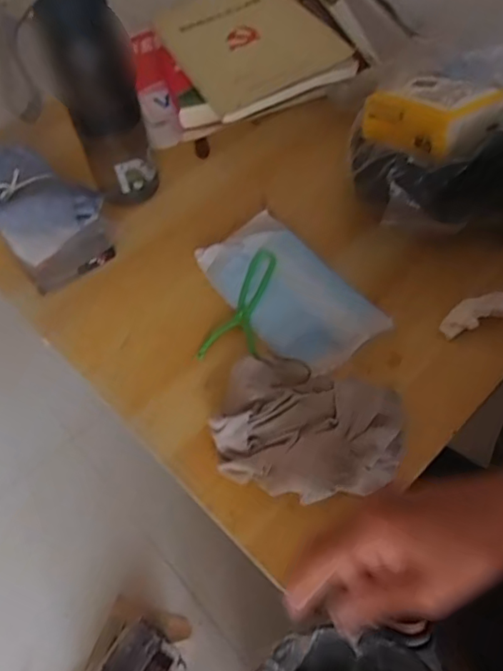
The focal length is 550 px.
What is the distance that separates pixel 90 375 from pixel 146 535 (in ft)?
1.717

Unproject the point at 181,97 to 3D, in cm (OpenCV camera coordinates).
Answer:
(-8.9, -30.0, 71.6)

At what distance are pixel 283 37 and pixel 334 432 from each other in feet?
1.785

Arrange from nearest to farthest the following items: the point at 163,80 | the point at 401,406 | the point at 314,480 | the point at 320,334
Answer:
the point at 314,480 < the point at 401,406 < the point at 320,334 < the point at 163,80

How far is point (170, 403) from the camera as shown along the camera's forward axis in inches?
20.10

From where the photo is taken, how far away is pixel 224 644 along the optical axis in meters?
0.860

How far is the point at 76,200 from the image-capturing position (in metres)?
0.580

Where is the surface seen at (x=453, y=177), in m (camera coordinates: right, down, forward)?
(0.176, -0.136, 0.484)

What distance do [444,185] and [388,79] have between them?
263 mm

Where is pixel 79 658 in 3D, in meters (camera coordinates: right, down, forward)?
(-0.273, 0.517, 0.854)

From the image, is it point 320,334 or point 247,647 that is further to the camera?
point 247,647

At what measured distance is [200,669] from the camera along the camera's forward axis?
32.90 inches

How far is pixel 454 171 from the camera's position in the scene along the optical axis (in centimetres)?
48.3

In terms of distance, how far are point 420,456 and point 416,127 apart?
31.1cm

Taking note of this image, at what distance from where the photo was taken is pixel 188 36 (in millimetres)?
754

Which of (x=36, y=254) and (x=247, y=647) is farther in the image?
(x=247, y=647)

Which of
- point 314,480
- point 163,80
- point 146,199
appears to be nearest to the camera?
point 314,480

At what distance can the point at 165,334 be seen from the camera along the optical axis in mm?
545

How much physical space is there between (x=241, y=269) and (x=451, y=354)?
22.3 centimetres

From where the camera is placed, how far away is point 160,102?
75.3 cm

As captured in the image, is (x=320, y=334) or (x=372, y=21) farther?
(x=372, y=21)

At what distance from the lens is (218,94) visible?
0.709 m
